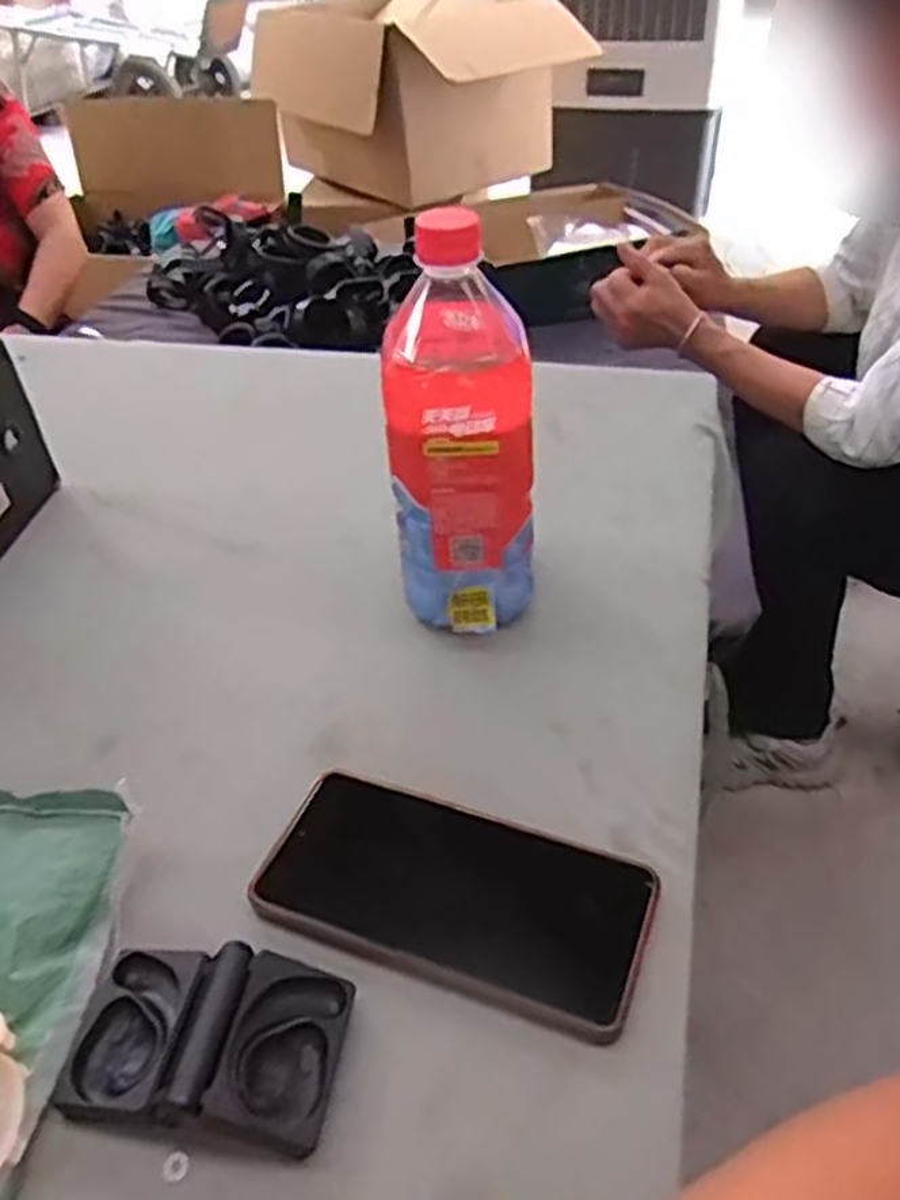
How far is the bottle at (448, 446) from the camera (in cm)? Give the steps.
Opposite edges: (458, 207), (456, 634)
Actual size parallel to the image plane: about 22.7 cm
Size in the image = sqrt((458 - 456)^2 + (634 - 207)^2) = 427 px
Focal length: about 900 px
Distance from the camera = focal length * actual size / size in the image = 900 * 22.7 / 427 = 47.8 cm
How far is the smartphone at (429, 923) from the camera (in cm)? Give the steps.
Opposite edges: (283, 832), (640, 967)
Actual size parallel to the image plane: about 16.6 cm
Size in the image = sqrt((640 - 283)^2 + (967 - 832)^2) = 382 px
Distance from the camera = focal length * actual size / size in the image = 900 * 16.6 / 382 = 39.1 cm
